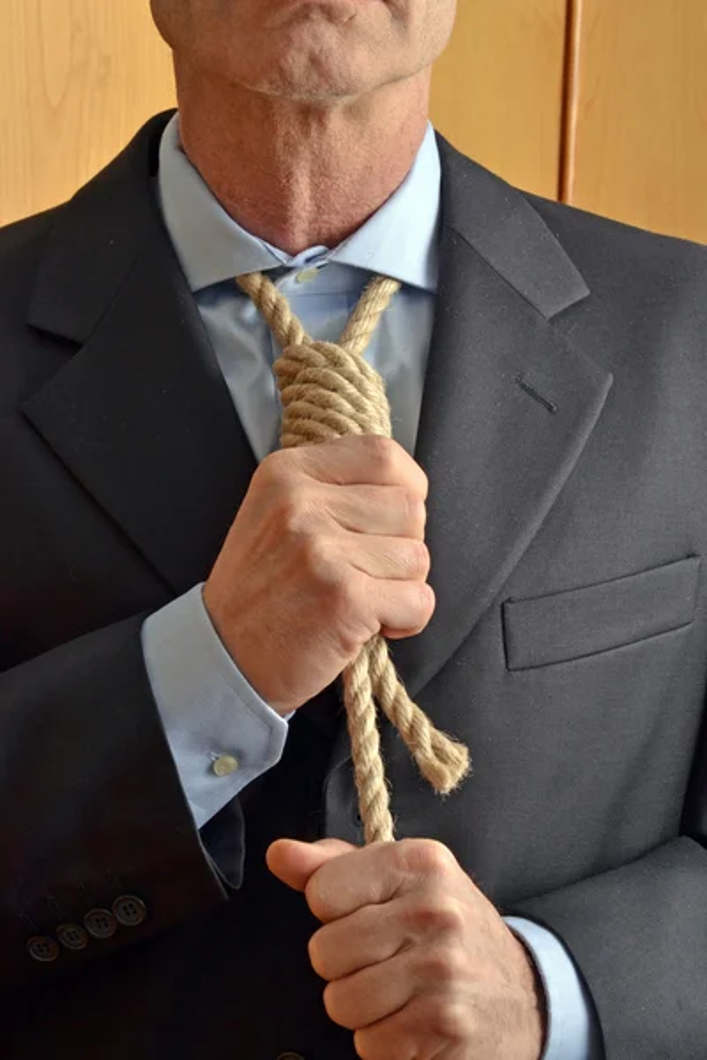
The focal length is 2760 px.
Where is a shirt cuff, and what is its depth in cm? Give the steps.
Position in the image: (207, 707)
Edge pixels: (172, 601), (235, 794)
Size in the image = sqrt((235 - 172)^2 + (794 - 601)^2) = 203 px
Physical size: about 9.5 cm
Depth = focal length * physical size / size in the image = 2760 * 9.5 / 203 = 129.2 cm
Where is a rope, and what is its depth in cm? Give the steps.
Position in the image: (327, 416)
Edge pixels: (258, 272), (391, 834)
Size in the image = sqrt((391 - 258)^2 + (834 - 272)^2) = 578 px
Physical size: about 26.9 cm
Depth = focal length * physical size / size in the image = 2760 * 26.9 / 578 = 128.4 cm
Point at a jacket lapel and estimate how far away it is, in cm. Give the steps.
Position in the image: (486, 417)
Edge pixels: (349, 825), (524, 200)
Size in the image = sqrt((524 - 349)^2 + (825 - 200)^2) = 649 px
Physical size: about 31.9 cm
Depth = focal length * physical size / size in the image = 2760 * 31.9 / 649 = 135.7 cm
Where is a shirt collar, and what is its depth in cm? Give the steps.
Position in the image: (250, 253)
Edge pixels: (165, 218), (437, 232)
Size in the image = sqrt((437 - 165)^2 + (232 - 218)^2) = 272 px
Physical size: about 13.8 cm
Depth = focal length * physical size / size in the image = 2760 * 13.8 / 272 = 140.0 cm
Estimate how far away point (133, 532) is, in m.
1.34
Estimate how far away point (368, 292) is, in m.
1.37
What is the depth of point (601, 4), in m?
1.76
